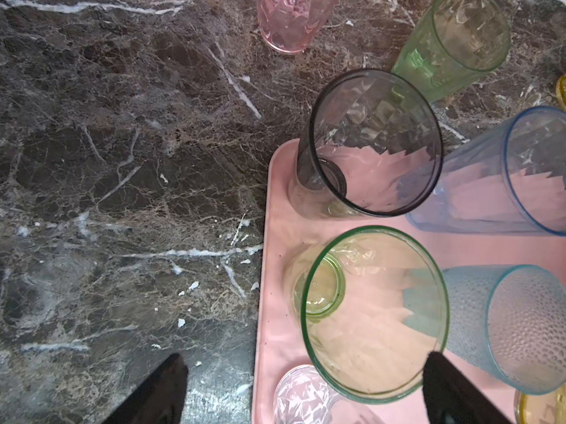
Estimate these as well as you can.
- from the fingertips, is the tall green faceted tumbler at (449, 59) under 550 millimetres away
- Yes.
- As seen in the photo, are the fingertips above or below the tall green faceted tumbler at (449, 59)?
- Below.
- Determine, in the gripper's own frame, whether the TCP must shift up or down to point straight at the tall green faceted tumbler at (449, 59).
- Up.
